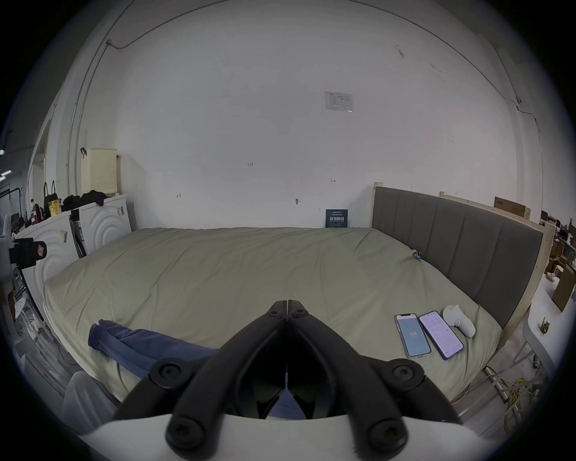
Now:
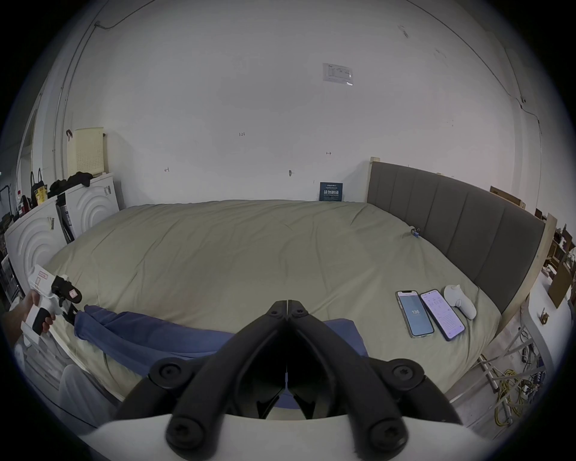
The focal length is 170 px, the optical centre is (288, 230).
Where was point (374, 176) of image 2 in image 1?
[378, 201]
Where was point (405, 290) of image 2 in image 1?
[404, 313]
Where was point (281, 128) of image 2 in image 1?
[287, 158]
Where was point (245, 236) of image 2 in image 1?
[253, 264]
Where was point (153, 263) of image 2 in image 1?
[167, 285]
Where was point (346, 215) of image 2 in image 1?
[351, 242]
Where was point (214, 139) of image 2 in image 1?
[224, 168]
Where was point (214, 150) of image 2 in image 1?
[224, 179]
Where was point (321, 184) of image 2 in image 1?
[327, 211]
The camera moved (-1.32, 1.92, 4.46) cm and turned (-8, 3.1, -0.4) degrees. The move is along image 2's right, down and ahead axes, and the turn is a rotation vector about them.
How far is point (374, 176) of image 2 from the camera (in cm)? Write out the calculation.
Match in image 1: (378, 201)
Lens distortion: too large to triangulate
Estimated depth ≈ 104.1 cm
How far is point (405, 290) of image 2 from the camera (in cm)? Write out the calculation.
Match in image 1: (404, 313)
Lens distortion: too large to triangulate
Estimated depth ≈ 38.0 cm
